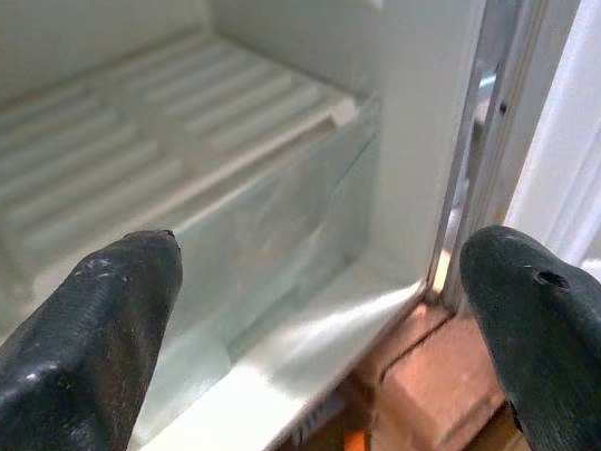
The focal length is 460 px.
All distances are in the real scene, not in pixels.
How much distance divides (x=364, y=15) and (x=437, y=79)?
0.081 meters

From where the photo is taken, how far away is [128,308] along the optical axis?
0.235 ft

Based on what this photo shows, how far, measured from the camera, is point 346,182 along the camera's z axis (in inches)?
18.49

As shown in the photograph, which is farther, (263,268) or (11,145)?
(263,268)

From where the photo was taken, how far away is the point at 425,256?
51.3 cm

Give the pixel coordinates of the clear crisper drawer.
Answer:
[268, 242]

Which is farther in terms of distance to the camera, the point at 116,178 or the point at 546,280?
the point at 116,178

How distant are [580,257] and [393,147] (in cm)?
18.7

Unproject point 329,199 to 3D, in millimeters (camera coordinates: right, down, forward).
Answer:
(29, -26, 463)

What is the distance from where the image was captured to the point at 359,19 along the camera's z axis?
1.259 ft

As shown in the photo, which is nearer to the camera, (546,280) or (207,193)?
(546,280)

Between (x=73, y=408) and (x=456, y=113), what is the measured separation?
377mm

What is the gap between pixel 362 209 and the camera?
523 mm

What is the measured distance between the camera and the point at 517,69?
0.328m

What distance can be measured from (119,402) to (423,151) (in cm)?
39.4

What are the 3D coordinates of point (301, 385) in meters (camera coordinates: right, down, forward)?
(0.001, 0.160, 0.453)

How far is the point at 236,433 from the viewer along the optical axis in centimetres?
42.0

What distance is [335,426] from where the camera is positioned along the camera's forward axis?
639 mm
